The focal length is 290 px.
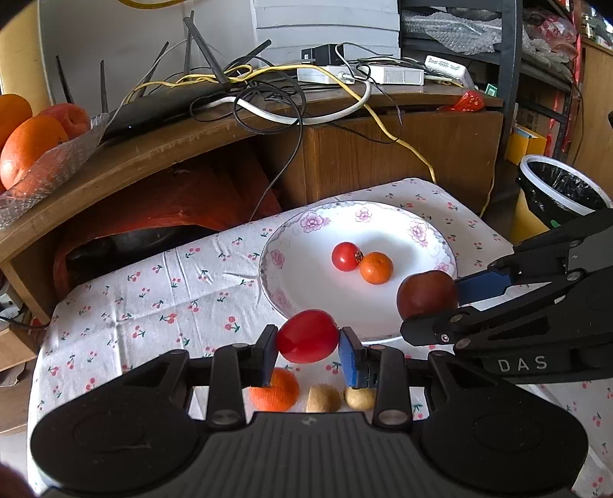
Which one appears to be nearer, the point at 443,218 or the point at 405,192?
the point at 443,218

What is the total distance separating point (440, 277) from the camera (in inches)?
6.57

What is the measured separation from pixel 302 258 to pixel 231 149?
1.042ft

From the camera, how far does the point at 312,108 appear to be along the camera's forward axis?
0.289 meters

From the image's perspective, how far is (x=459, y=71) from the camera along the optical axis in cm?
43.6

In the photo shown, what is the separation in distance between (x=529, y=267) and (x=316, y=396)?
160mm

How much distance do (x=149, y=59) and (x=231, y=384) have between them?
0.650 m

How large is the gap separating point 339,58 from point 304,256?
1.167 feet

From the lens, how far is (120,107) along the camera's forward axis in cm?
31.4

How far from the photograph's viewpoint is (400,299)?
0.575 ft

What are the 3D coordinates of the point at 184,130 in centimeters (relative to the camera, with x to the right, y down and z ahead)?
(-12.8, -14.0, 25.3)

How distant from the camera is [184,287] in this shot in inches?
11.20

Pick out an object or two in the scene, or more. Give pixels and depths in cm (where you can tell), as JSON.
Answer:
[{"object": "dark brown-red fruit", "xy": [426, 293], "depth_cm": 16.2}, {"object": "small orange", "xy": [376, 268], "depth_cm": 25.3}, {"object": "white floral plate", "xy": [307, 291], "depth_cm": 26.5}, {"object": "small red tomato", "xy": [346, 257], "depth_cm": 26.8}, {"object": "lined bin", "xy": [556, 188]}, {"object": "curved wooden desk", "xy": [161, 149], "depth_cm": 22.8}]

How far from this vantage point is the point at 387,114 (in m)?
0.345

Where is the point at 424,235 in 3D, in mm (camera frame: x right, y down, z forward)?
(123, -32, 283)

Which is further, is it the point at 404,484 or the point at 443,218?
the point at 443,218

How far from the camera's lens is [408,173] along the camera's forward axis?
0.408 m

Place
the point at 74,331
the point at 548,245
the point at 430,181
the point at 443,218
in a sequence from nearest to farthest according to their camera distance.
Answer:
the point at 548,245 < the point at 74,331 < the point at 443,218 < the point at 430,181
